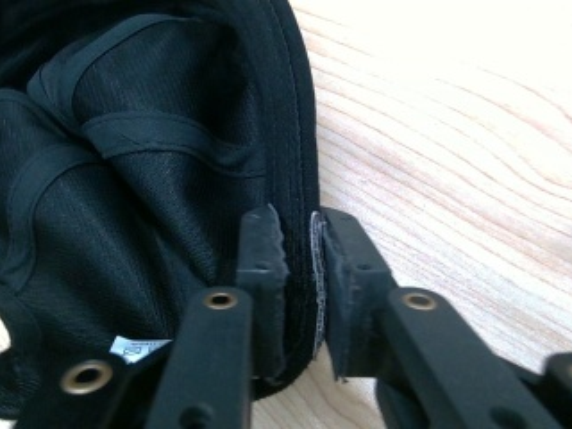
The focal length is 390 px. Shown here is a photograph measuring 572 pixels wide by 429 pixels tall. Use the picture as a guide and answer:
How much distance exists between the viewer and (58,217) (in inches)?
4.17

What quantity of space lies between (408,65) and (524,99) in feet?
0.15

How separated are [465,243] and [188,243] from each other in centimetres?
9.0

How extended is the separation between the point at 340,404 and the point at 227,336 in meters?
0.07

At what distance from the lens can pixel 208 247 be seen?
111 mm

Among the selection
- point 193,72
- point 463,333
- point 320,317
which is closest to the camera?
point 463,333

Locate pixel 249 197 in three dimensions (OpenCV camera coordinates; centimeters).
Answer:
(-1.2, -0.5, 12.5)

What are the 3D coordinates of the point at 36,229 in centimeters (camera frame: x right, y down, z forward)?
(-7.3, 0.4, 10.9)

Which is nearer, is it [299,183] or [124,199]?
[299,183]

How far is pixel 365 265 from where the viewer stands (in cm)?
7.7

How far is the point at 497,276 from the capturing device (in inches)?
4.94

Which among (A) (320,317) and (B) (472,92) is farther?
(B) (472,92)

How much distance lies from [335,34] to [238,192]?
107mm

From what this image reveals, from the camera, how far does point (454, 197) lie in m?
0.14

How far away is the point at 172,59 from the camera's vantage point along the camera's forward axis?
134mm

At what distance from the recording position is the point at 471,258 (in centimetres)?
12.9

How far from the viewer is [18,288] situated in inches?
4.50
